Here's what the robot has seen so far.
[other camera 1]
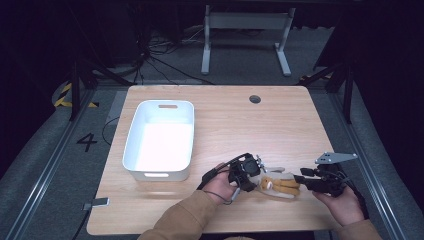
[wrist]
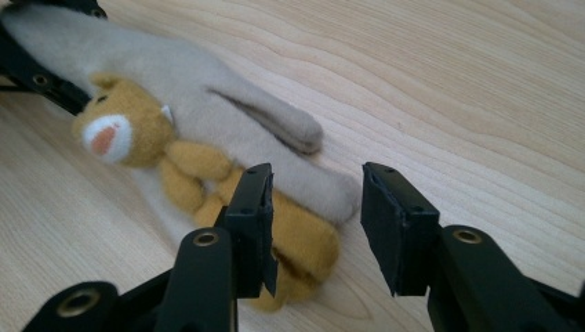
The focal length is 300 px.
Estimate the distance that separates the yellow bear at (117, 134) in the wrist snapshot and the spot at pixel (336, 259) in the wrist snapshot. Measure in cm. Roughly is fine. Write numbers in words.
Eleven centimetres.
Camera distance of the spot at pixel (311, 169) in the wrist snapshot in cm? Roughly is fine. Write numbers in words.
Sixteen centimetres.
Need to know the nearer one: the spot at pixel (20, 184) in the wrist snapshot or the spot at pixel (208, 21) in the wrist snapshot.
The spot at pixel (20, 184) in the wrist snapshot.
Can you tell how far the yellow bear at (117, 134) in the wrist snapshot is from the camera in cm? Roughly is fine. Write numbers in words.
Thirteen centimetres.
